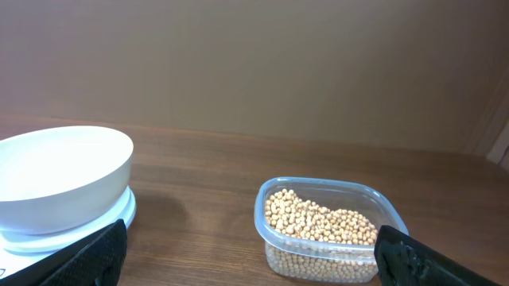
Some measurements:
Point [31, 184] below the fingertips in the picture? no
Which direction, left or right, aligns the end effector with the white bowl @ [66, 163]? left
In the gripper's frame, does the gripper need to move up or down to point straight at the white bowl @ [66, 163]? down
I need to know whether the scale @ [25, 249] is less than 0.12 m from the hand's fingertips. no
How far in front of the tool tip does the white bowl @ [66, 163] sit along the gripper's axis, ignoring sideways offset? roughly 0.244 m
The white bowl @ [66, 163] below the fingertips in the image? no
